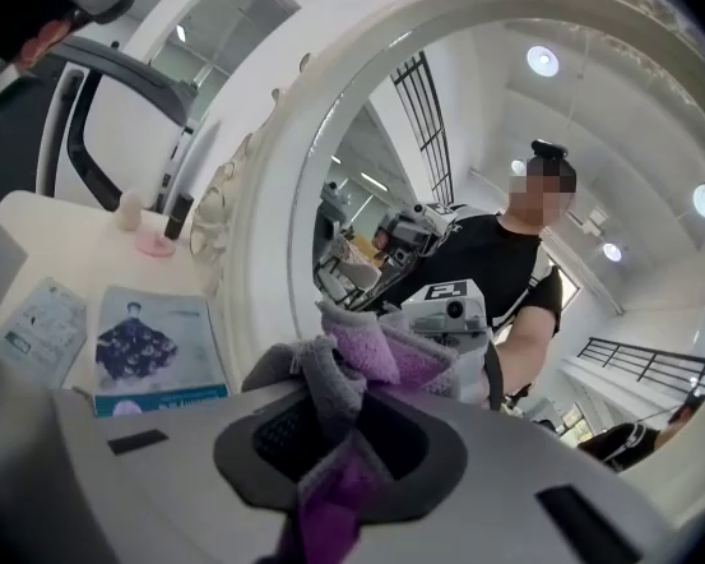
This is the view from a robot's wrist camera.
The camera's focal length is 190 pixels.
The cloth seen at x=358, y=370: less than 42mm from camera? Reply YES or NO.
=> NO
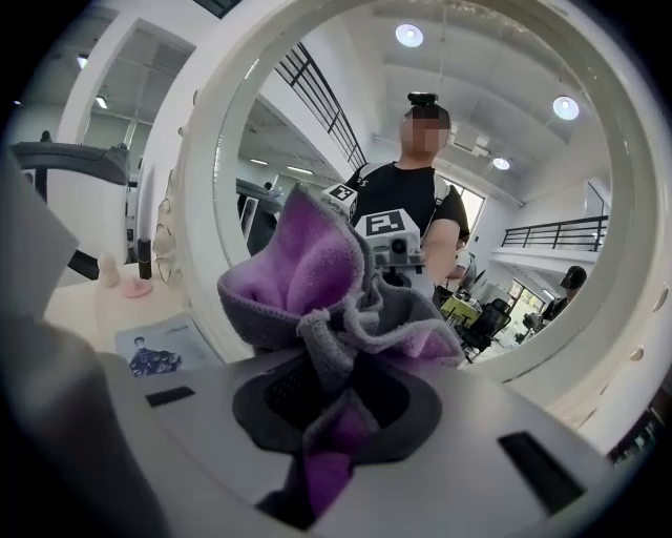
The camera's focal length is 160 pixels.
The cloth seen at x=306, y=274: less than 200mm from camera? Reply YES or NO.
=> YES
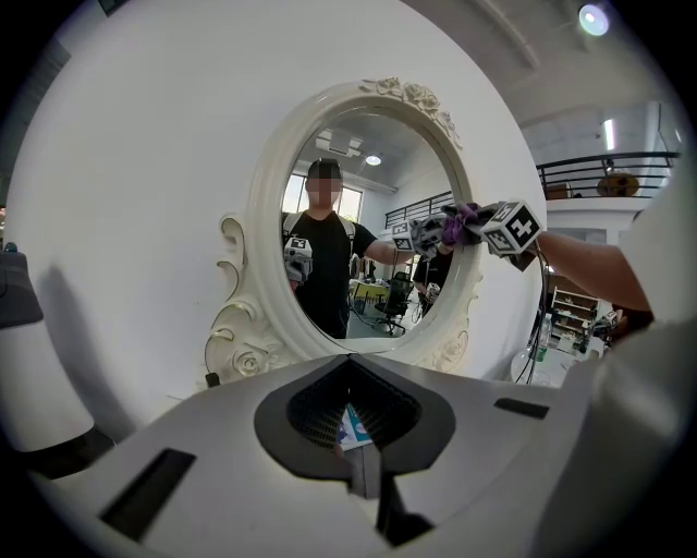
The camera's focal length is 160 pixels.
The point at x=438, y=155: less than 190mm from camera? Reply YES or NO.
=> NO
